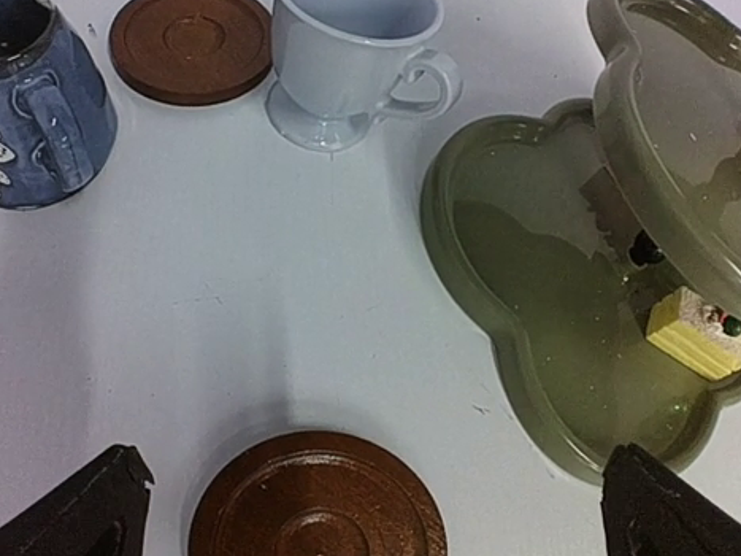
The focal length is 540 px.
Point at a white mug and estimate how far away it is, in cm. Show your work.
Location: (356, 15)
Opposite edges: (271, 42), (431, 50)
Apparent size = sqrt((431 - 271)**2 + (50 - 42)**2) = 160 px
Physical size ~ 8.0 cm
Depth = focal length * physical size / apparent size = 540 * 8.0 / 160 = 27.0 cm
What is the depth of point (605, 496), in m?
0.09
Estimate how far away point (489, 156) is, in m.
0.34
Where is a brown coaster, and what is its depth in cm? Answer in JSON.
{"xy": [314, 512], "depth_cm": 20.0}
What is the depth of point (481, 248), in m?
0.30
